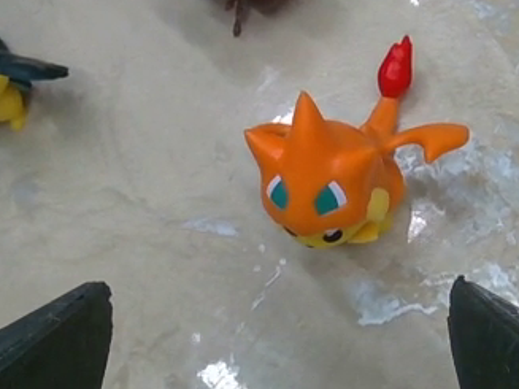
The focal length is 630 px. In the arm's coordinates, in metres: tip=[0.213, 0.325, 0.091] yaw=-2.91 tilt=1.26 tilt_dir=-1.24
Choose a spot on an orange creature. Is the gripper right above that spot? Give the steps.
Orange creature: at (330, 180)
Spot straight below the gripper: (341, 347)
Gap right in the picture: about 0.010 m
Gap up in the picture: about 0.037 m
Picture right, in the arm's axes = (cos(yaw), sin(yaw)) = (cos(-2.91), sin(-2.91)) = (-0.973, -0.230)
Picture up, in the arm's axes = (-sin(yaw), cos(yaw)) = (0.230, -0.973)
Move = gap right * picture right + gap up * picture up = 0.010 * (-0.973, -0.230) + 0.037 * (0.230, -0.973) = (-0.001, -0.038) m
Goal = tip + move = (0.213, 0.325) + (-0.001, -0.038) = (0.212, 0.287) m
Distance to move = sqrt((-0.001)^2 + (-0.038)^2) = 0.038 m
Lined up (within 0.02 m)? 0.038 >= 0.02, so no
